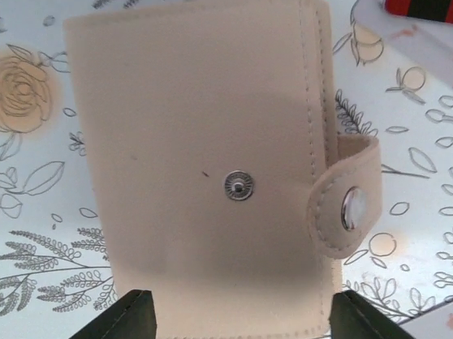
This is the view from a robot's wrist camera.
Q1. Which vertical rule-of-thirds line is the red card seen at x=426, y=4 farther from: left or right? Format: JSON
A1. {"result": "left"}

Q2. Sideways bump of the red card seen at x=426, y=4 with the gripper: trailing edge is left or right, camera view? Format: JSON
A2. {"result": "left"}

